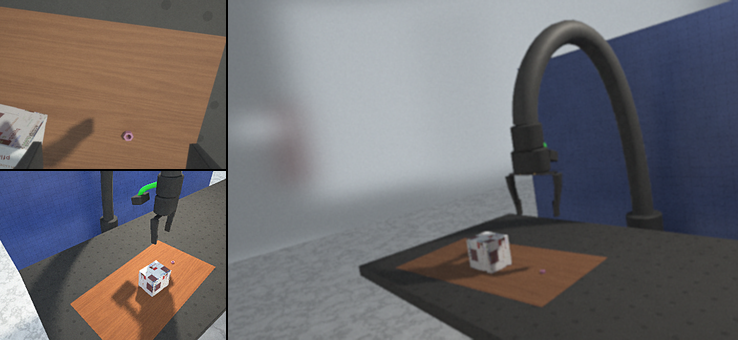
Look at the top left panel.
I want to know the distance between the gripper fingertips and the nut seen at (x=128, y=138). Use a full sentence.
The distance separating the nut seen at (x=128, y=138) from the fingertips is 12 cm.
